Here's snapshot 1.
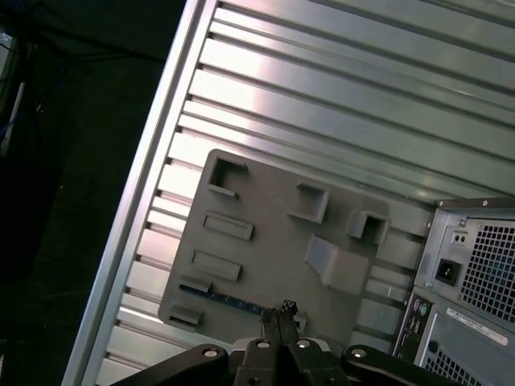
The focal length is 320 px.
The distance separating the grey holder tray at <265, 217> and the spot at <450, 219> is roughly 0.206 metres.
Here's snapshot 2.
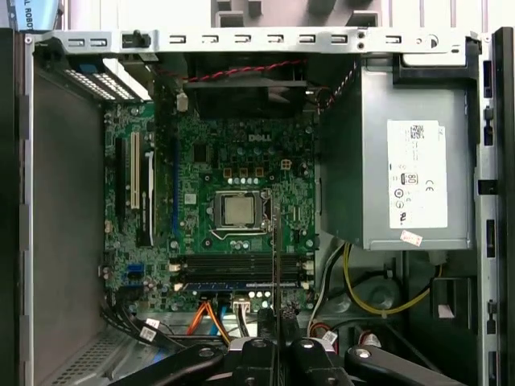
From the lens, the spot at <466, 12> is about 0.389 metres away.
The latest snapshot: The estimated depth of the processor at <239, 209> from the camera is 0.363 metres.
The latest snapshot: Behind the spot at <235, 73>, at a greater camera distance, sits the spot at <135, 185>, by 0.130 metres.
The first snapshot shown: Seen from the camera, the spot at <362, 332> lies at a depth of 0.366 metres.
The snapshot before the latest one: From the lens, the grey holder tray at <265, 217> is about 0.365 metres away.
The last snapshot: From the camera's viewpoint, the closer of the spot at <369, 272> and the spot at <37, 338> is the spot at <37, 338>.
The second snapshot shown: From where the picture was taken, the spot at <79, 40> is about 0.213 metres away.
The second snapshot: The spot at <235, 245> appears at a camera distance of 0.362 metres.
